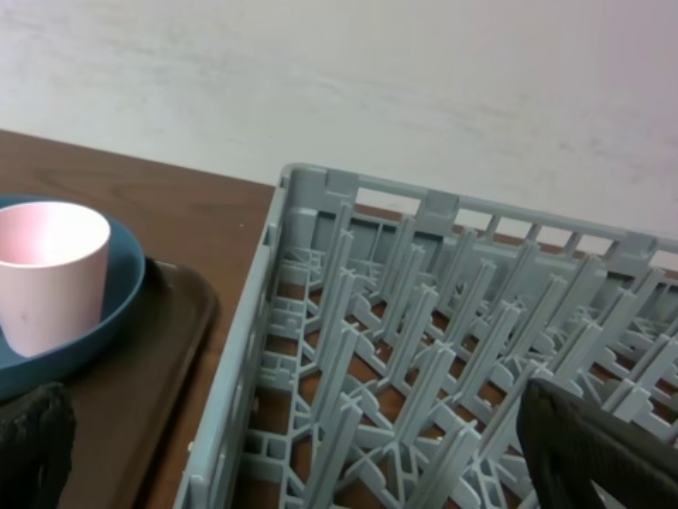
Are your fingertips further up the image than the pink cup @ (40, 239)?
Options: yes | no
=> no
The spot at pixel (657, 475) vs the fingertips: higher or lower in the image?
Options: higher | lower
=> lower
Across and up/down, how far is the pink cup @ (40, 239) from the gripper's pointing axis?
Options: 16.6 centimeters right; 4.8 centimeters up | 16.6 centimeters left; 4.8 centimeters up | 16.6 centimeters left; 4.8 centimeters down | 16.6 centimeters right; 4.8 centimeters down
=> 16.6 centimeters left; 4.8 centimeters down
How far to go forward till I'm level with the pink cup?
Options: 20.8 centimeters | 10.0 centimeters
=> 20.8 centimeters
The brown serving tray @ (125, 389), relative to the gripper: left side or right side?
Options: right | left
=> left
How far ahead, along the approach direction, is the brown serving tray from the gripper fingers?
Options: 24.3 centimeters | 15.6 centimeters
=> 15.6 centimeters
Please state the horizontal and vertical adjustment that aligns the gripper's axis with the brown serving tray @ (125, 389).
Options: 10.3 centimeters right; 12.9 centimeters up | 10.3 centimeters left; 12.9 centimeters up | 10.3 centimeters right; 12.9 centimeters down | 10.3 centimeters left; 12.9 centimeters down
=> 10.3 centimeters left; 12.9 centimeters down
